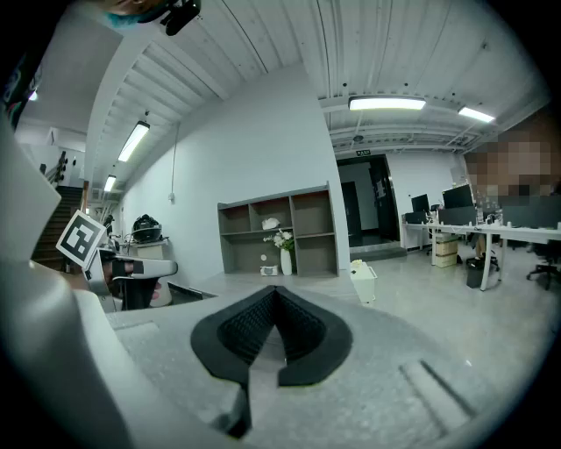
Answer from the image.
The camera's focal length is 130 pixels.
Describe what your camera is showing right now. A fisheye view of an office-like room shows a dark gripper in front, a grey shelf unit holding a vase of white flowers, a doorway, and desks with monitors on the right.
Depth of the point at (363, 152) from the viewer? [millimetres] 2590
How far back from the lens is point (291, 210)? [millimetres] 852
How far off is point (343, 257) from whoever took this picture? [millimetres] 856
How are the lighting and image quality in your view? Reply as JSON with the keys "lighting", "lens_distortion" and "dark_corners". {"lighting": "indoor, from ceiling lights", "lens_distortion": "strong fisheye", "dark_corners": true}
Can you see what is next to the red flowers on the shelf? The flowers on the shelf are white, not red.
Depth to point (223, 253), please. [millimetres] 1050
